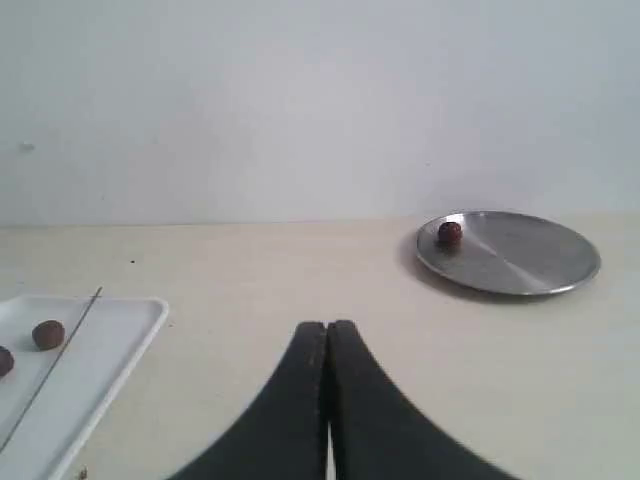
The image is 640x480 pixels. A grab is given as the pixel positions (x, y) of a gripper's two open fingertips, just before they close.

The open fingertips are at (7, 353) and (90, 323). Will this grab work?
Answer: Yes

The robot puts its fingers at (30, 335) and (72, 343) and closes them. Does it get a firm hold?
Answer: Yes

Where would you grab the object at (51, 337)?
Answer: [[22, 350], [77, 330]]

